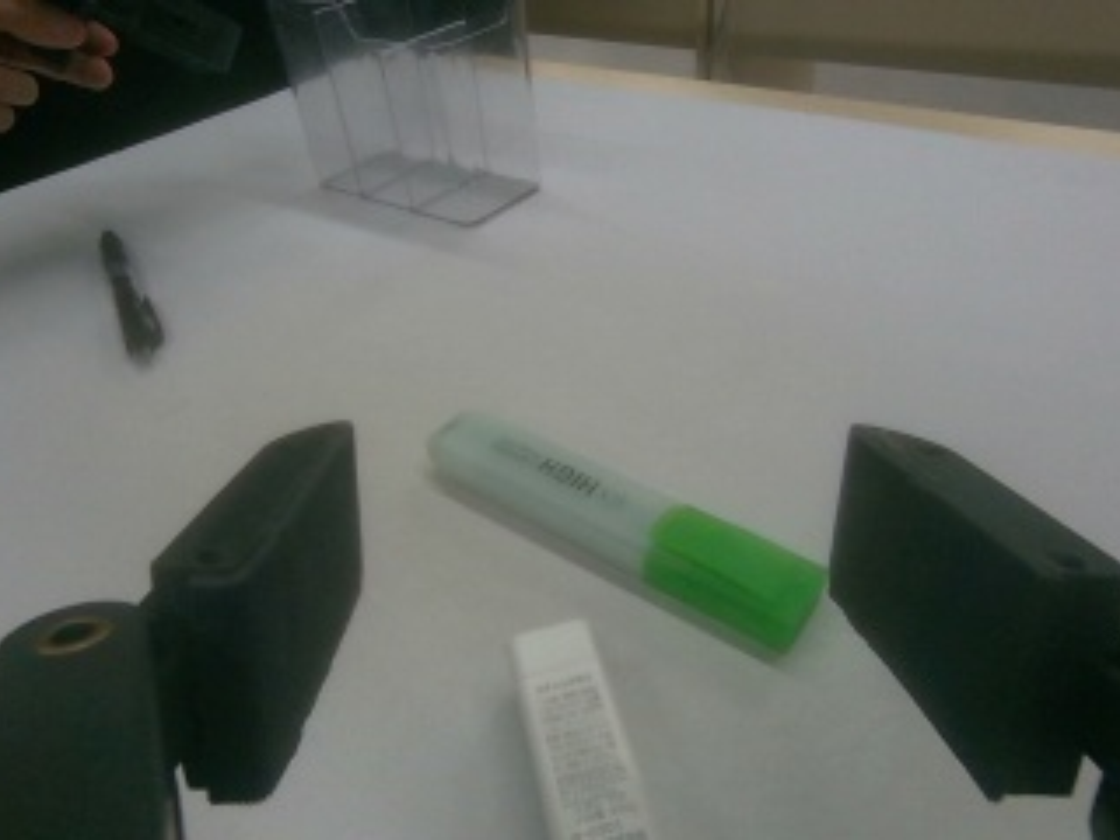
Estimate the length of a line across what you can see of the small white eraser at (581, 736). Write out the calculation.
Real size ~ 1.7 cm
Edges: (535, 748), (620, 727)
Apparent size = sqrt((620 - 535)**2 + (748 - 727)**2) = 88 px
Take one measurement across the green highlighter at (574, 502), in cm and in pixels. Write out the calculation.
Real size ~ 11.7 cm
Edges: (438, 435), (807, 619)
Apparent size = sqrt((807 - 438)**2 + (619 - 435)**2) = 412 px
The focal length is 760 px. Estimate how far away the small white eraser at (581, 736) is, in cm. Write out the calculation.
Depth = focal length * real size / apparent size = 760 * 1.7 / 88 = 14.7 cm
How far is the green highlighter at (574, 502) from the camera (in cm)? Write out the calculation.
Depth = focal length * real size / apparent size = 760 * 11.7 / 412 = 21.6 cm
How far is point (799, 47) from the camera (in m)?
1.679
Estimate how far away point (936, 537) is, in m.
0.080
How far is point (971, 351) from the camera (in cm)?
26.4
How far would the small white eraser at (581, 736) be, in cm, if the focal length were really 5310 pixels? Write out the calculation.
Depth = focal length * real size / apparent size = 5310 * 1.7 / 88 = 102.6 cm
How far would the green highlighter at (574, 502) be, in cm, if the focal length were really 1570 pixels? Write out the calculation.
Depth = focal length * real size / apparent size = 1570 * 11.7 / 412 = 44.6 cm
